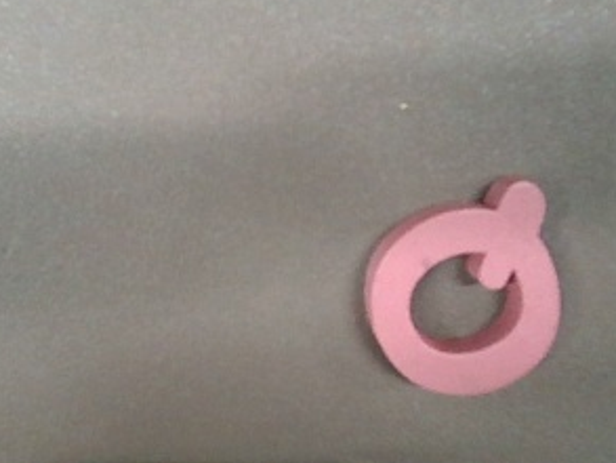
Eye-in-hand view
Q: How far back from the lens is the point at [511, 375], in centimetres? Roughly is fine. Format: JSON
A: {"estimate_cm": 14}
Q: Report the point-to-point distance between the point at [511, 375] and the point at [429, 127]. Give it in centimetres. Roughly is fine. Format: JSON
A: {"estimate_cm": 5}
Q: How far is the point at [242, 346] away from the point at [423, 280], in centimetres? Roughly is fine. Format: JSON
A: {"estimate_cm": 3}
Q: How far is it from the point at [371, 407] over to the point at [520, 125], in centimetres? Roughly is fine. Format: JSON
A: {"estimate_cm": 6}
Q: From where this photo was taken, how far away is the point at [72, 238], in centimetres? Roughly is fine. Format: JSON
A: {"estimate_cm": 14}
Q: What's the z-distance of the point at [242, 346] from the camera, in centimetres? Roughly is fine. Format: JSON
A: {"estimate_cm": 15}
